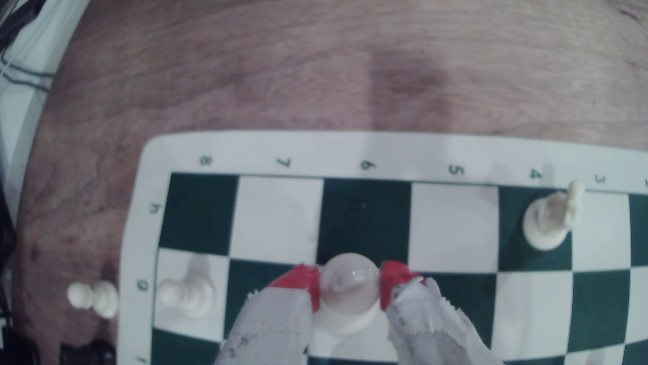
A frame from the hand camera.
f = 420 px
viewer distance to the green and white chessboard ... 0.176 meters
